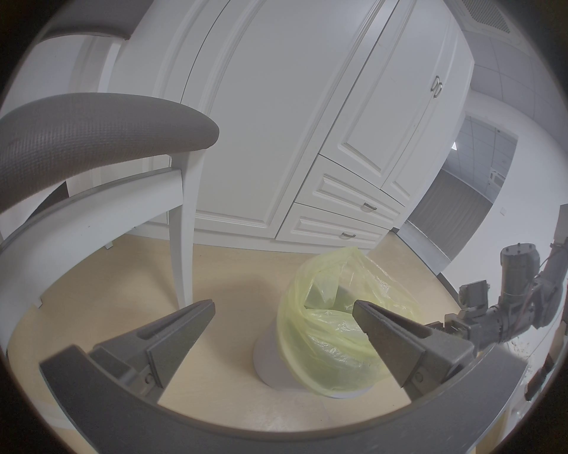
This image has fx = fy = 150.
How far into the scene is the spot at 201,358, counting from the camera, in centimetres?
26.1 centimetres

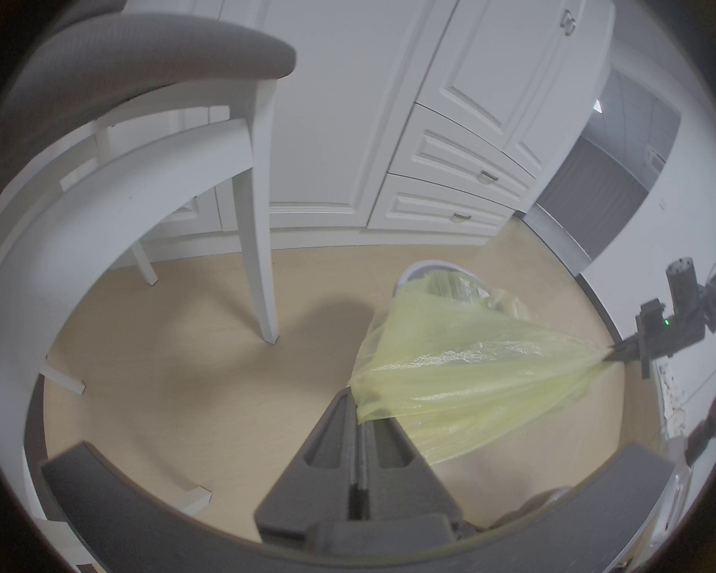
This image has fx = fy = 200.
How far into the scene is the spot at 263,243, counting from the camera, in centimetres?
20.4 centimetres

